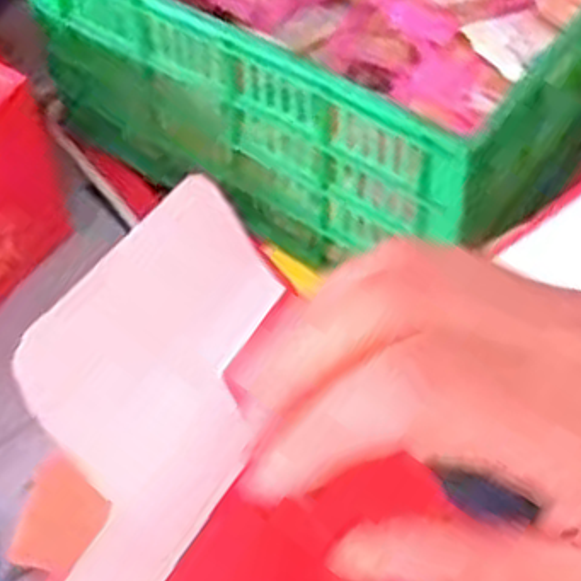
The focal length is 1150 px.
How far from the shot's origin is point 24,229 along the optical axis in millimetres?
1080

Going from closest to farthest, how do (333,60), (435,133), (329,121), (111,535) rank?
(111,535), (435,133), (329,121), (333,60)

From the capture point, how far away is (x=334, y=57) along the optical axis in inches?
47.88

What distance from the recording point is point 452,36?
1.121 metres

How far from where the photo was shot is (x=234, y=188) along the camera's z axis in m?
1.105

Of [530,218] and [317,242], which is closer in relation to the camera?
[530,218]

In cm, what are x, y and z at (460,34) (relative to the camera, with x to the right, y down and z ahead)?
(16.7, -25.1, 111.7)

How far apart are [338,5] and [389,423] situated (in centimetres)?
106.5

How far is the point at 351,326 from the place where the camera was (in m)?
0.236

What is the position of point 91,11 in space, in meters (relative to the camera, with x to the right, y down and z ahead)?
(-0.177, -0.248, 1.019)

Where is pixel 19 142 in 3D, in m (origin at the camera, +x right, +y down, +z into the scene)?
(-0.250, -0.137, 1.067)

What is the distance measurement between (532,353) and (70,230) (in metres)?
0.927

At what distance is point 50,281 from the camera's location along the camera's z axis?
1094 millimetres

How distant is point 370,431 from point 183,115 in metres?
0.873

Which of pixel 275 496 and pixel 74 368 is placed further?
pixel 74 368

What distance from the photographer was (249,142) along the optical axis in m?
1.034

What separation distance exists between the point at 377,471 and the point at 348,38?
1.037 metres

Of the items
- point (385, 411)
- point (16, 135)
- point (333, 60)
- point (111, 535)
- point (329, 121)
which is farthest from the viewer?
point (333, 60)

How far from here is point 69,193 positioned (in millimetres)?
1126

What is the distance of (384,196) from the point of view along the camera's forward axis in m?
0.978

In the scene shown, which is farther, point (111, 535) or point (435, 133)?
point (435, 133)

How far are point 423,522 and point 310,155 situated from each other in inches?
30.29
